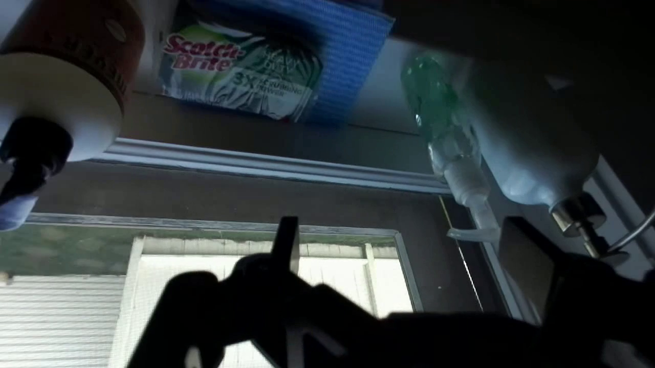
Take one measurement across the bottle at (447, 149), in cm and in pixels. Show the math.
Actual size ≈ 3.7 cm
Edges: (430, 155), (476, 141)
Apparent size = √((476 - 430)² + (155 - 141)²) = 48 px
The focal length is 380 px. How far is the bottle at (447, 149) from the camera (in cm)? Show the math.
Depth = focal length · actual size / apparent size = 380 · 3.7 / 48 = 29.3 cm
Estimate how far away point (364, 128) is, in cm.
40.6
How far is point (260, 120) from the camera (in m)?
0.363
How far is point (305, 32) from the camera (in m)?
0.307
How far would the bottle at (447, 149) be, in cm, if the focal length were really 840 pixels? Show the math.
Depth = focal length · actual size / apparent size = 840 · 3.7 / 48 = 64.8 cm
